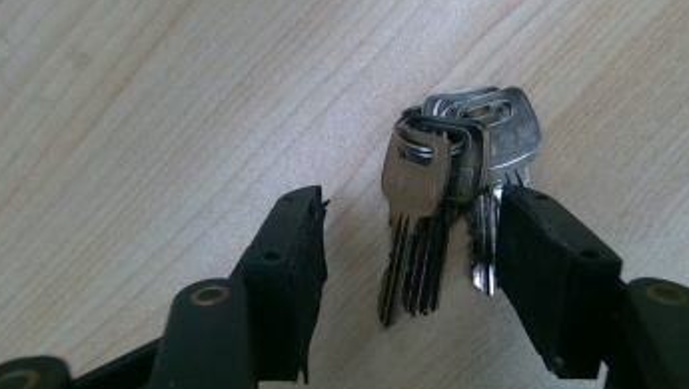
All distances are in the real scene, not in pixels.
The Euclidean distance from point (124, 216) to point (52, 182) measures 2.4 cm.
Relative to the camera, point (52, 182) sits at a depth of 13.0 cm.
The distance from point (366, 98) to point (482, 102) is 3.1 cm.
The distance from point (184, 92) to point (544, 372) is 12.5 cm.
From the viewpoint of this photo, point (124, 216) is 12.7 cm away.
